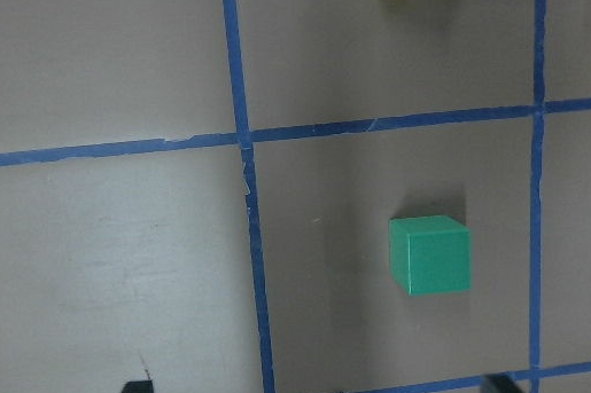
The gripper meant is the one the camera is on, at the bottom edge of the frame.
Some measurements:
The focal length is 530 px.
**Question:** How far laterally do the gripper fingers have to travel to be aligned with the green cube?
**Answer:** 0.104 m to the right.

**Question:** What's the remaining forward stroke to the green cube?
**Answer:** 0.240 m.

